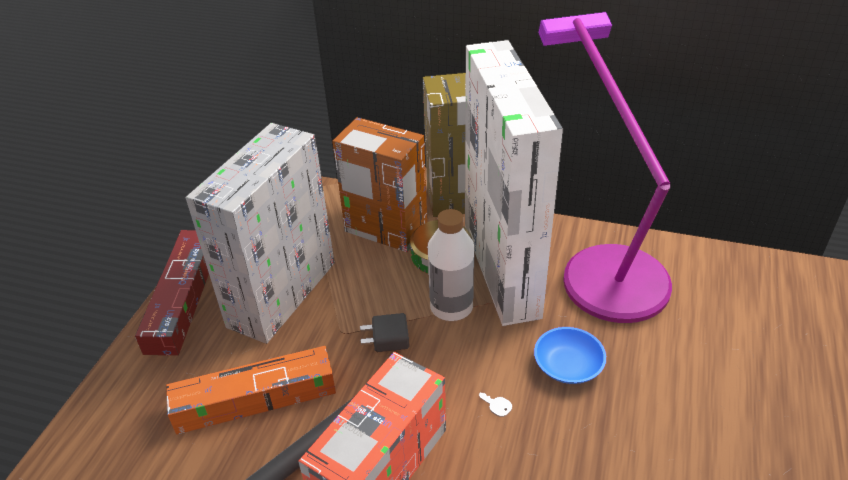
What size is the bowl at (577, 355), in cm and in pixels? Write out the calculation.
True size ≈ 8.3 cm
Edges: (535, 355), (605, 355)
Size in pixels = 605 - 535 = 70 px
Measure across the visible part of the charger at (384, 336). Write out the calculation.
True size ≈ 4.5 cm
Edges: (382, 315), (386, 350)
Size in pixels = sqrt((386 - 382)^2 + (350 - 315)^2) = 35 px
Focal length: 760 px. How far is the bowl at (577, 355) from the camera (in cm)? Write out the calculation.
Distance = focal length * true size / size in pixels = 760 * 8.3 / 70 = 90.1 cm
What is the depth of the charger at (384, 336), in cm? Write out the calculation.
Distance = focal length * true size / size in pixels = 760 * 4.5 / 35 = 97.7 cm
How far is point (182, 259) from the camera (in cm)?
101.8
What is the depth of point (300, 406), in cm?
87.9
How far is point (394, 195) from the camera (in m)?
1.006
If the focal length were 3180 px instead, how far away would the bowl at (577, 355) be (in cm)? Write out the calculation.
Distance = focal length * true size / size in pixels = 3180 * 8.3 / 70 = 377.1 cm
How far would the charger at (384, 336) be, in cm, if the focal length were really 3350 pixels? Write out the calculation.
Distance = focal length * true size / size in pixels = 3350 * 4.5 / 35 = 430.7 cm
